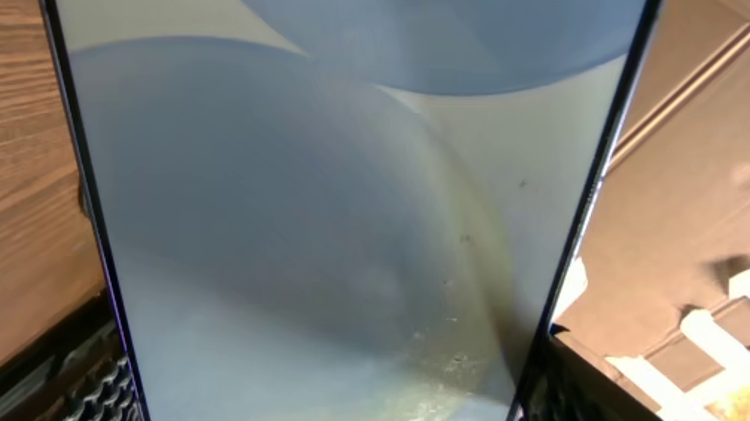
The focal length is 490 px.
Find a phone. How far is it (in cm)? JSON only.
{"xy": [347, 84], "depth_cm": 6.7}
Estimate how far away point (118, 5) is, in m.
0.062
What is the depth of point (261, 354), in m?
0.091
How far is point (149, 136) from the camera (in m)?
0.071
